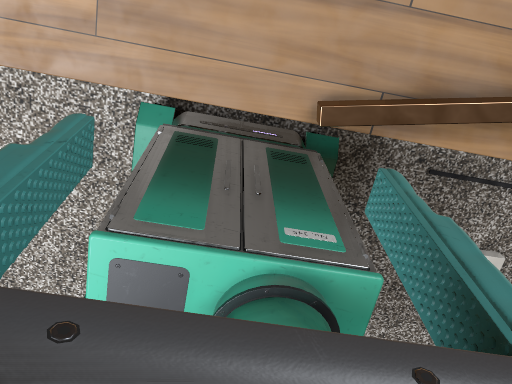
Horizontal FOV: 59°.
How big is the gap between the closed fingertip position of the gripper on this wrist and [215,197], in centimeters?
54.3

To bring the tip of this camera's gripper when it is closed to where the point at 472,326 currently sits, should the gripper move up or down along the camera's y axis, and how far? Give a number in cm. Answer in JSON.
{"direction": "down", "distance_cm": 4.8}

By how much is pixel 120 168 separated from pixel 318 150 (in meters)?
0.599

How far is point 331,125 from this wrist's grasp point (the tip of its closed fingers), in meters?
0.306

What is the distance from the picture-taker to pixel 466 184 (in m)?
1.420

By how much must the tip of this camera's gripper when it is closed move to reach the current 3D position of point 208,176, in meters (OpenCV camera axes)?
(-0.077, -0.017, 0.612)

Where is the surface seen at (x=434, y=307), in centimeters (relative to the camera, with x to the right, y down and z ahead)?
(5.6, 3.6, 14.2)

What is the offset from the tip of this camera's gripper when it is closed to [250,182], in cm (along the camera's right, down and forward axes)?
(-0.1, -0.6, 62.8)

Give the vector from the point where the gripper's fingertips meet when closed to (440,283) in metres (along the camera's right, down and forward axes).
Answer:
(0.066, 0.040, -0.068)

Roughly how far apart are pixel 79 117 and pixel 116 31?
0.320 m

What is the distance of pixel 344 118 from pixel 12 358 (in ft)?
1.505

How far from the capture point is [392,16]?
470 millimetres

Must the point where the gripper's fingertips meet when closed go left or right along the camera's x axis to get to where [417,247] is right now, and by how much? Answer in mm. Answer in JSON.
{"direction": "right", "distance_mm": 66}

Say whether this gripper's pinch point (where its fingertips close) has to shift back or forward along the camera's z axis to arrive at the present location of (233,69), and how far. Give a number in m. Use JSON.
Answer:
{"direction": "forward", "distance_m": 0.281}

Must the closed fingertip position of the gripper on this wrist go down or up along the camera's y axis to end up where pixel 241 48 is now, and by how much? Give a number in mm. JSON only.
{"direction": "up", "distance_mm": 141}

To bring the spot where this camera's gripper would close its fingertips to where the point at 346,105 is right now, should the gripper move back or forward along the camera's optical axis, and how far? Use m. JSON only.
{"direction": "forward", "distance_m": 0.277}

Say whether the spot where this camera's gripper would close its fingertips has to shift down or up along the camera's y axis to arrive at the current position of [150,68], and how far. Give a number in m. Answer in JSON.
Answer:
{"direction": "up", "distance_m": 0.121}

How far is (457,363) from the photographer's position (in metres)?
0.080

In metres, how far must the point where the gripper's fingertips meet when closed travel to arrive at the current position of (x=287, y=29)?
0.312

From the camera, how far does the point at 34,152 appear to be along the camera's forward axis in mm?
149
